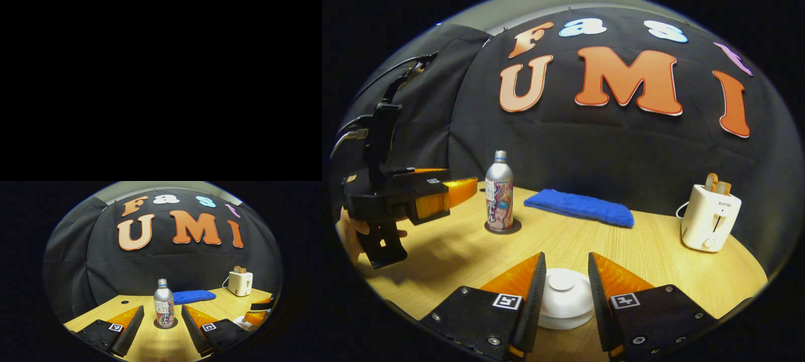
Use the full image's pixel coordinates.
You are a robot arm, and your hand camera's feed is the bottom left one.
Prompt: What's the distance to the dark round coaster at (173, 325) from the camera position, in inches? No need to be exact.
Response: 8 in.

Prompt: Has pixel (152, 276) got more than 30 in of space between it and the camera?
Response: Nope.

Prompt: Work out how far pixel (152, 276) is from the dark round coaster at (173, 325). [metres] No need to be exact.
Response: 0.37 m.

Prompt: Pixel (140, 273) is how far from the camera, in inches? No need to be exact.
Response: 20 in.

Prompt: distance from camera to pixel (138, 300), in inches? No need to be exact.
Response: 18 in.

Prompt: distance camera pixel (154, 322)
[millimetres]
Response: 237 mm.

